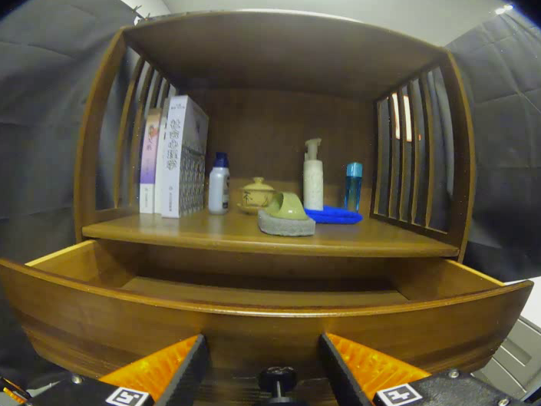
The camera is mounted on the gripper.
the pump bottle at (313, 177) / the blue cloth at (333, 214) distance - 5 in
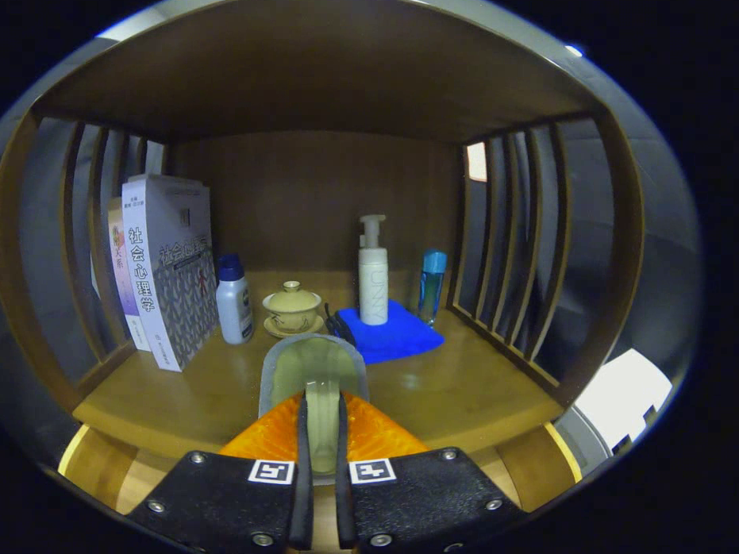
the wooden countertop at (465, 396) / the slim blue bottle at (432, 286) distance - 8 in
